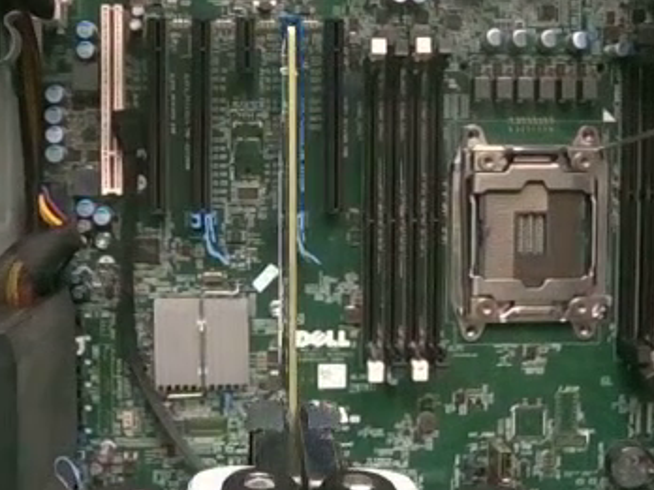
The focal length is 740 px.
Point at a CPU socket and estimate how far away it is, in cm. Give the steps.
Pixel: (530, 205)
Opposite edges: (529, 146), (532, 322)
Size in the image = sqrt((532 - 529)**2 + (322 - 146)**2) = 176 px
True size ~ 8.4 cm
Distance = focal length * true size / size in the image = 740 * 8.4 / 176 = 35.3 cm
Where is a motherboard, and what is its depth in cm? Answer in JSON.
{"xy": [397, 107], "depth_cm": 34.8}
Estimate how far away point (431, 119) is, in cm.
34.8
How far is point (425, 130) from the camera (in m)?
0.350
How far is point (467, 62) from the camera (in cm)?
35.1
